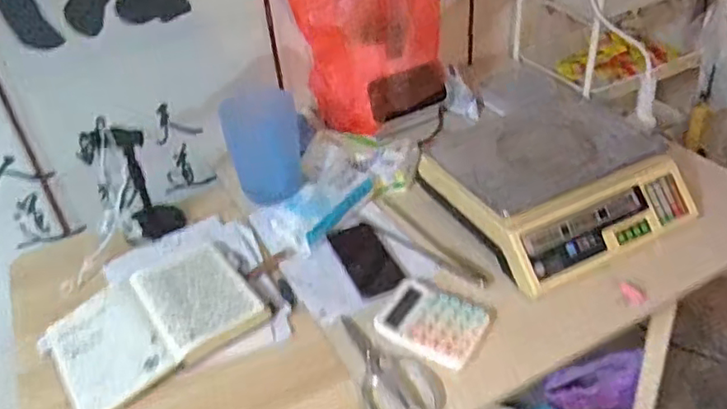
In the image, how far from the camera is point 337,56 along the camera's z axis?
46.77 inches

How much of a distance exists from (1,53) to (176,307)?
541 millimetres

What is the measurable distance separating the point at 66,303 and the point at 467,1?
1.074 metres

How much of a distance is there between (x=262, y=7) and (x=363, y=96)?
272mm

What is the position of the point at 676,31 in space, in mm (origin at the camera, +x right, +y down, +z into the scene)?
(811, -448, 1589)

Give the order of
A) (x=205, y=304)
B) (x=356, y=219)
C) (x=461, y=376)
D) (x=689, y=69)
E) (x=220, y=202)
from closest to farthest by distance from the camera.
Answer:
(x=461, y=376), (x=205, y=304), (x=356, y=219), (x=220, y=202), (x=689, y=69)

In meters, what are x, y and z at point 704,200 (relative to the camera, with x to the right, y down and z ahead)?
(0.609, -0.007, 1.096)

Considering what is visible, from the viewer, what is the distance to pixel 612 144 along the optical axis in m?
1.007

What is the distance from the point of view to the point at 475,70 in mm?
1586

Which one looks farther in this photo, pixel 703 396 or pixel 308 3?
pixel 703 396

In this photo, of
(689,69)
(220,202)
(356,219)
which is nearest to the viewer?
(356,219)

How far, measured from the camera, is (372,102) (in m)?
1.229

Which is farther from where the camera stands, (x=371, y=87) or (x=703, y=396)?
(x=703, y=396)

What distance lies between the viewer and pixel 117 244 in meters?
1.049

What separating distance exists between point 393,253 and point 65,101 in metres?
0.673

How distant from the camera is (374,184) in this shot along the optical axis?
1.132 metres

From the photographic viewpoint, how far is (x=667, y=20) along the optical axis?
159.1 centimetres

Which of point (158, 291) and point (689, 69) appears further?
point (689, 69)

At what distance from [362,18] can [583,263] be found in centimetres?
59.1

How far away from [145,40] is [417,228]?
2.071 feet

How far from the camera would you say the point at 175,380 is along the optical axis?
2.773ft

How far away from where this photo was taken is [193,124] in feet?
4.252

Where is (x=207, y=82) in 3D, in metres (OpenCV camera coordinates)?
(-0.324, -0.252, 1.272)
